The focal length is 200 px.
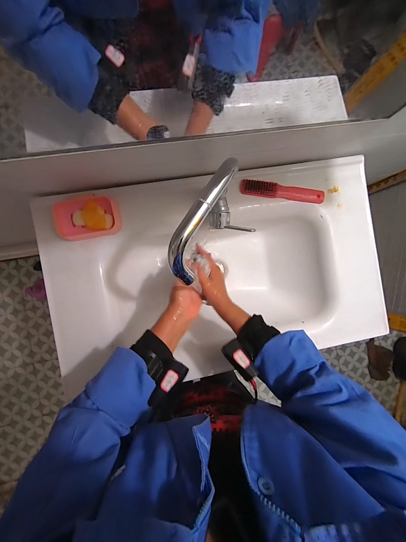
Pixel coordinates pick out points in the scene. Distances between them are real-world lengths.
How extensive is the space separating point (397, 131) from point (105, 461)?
118.2cm

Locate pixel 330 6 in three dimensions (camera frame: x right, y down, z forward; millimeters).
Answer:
(799, -1654, 1224)

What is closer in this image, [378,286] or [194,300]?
[194,300]

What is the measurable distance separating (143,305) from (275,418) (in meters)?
0.392

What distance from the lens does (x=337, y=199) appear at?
0.516m

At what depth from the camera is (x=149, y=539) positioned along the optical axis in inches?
5.64

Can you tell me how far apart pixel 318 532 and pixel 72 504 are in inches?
7.82

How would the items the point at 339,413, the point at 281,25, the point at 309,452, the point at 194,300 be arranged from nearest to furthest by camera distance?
the point at 309,452 < the point at 339,413 < the point at 194,300 < the point at 281,25

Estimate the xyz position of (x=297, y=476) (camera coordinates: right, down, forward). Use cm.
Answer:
(9.0, 19.6, 20.5)

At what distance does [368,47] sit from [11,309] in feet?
8.987

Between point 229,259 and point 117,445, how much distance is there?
1.615ft

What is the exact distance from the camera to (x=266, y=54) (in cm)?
105.3

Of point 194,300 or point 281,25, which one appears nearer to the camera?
point 194,300

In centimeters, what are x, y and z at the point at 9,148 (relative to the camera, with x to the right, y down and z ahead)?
(-42.3, -26.8, 42.9)

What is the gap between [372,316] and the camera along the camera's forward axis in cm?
54.1

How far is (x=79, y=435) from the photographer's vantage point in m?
0.248

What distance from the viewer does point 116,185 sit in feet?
1.618

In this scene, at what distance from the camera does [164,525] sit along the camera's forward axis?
0.494 ft

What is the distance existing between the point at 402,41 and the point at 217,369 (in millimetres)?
944

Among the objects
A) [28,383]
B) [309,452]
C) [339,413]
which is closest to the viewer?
[309,452]

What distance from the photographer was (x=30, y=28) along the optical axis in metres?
0.268

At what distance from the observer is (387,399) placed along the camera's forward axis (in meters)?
1.306

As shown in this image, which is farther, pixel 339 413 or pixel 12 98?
pixel 12 98
